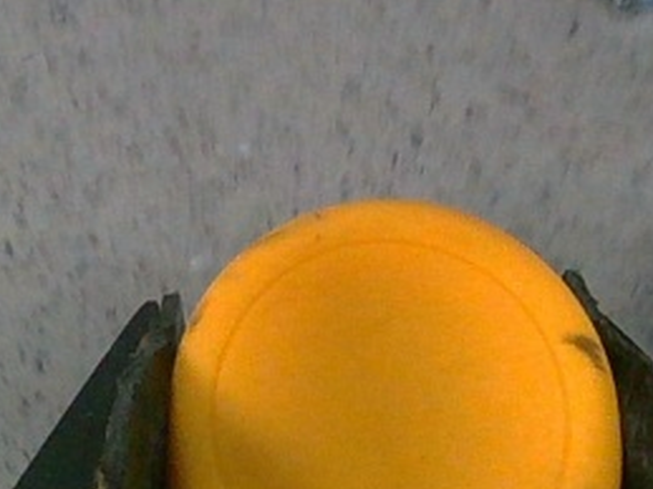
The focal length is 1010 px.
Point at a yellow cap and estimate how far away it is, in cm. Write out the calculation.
Pixel: (397, 402)
Endpoints: (172, 443), (618, 443)
Size in the image = 618 - 172 = 446 px
Actual size ~ 3.5 cm
Distance = focal length * actual size / size in the image = 1010 * 3.5 / 446 = 7.9 cm
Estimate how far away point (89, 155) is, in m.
0.218
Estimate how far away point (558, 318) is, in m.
0.084
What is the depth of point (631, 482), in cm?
7.7
